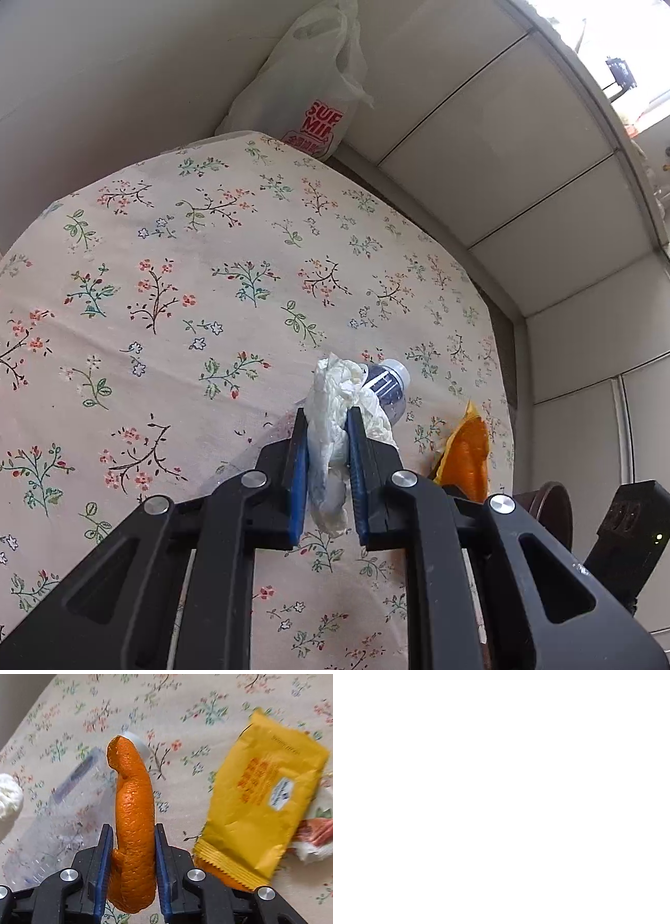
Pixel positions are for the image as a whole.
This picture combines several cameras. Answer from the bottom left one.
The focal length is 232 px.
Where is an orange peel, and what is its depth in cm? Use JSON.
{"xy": [134, 826], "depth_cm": 10.0}
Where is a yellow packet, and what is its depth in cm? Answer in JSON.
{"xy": [261, 807], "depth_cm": 14.4}
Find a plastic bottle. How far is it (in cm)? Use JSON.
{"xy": [59, 826], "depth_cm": 23.9}
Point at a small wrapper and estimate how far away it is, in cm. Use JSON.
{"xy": [325, 830], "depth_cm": 12.1}
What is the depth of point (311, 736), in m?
0.17
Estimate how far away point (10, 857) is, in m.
0.25
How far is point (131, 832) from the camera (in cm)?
9.9
